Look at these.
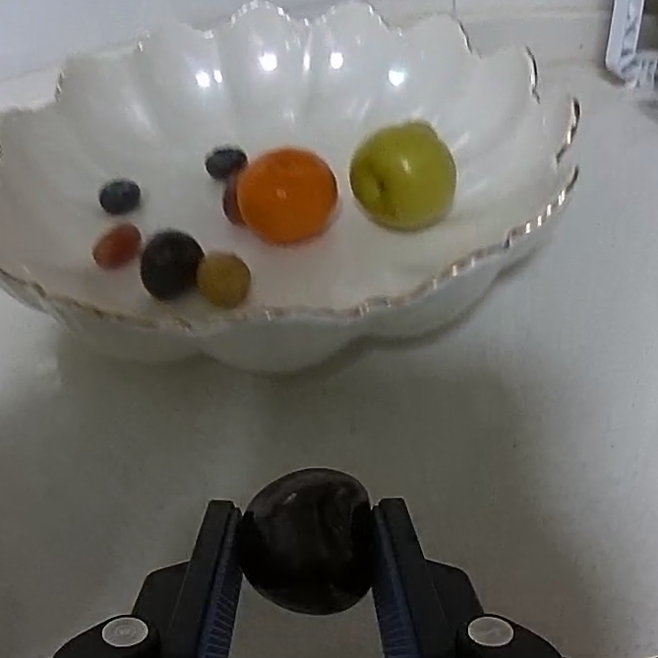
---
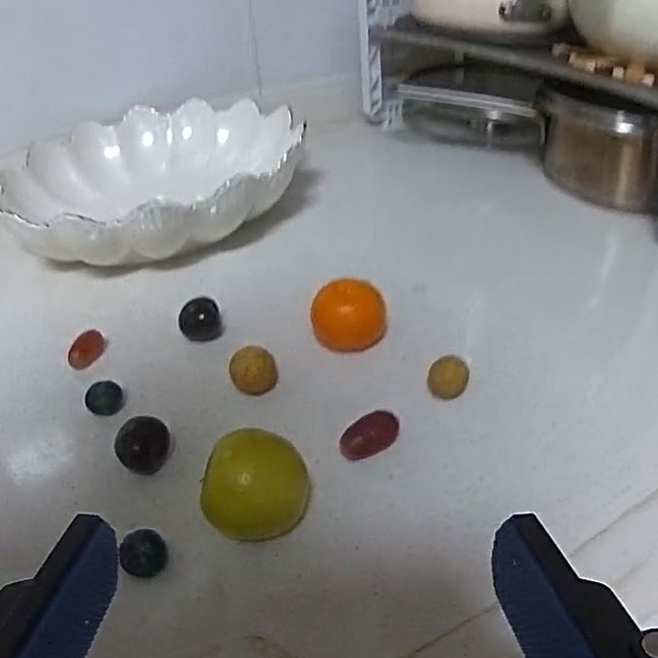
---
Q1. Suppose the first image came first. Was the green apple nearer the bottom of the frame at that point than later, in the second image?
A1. no

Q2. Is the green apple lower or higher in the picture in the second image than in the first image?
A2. lower

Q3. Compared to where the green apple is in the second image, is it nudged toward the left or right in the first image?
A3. right

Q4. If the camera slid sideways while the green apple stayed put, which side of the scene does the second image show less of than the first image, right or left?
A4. left

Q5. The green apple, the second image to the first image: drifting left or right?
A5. right

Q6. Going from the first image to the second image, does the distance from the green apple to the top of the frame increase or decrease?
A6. increase

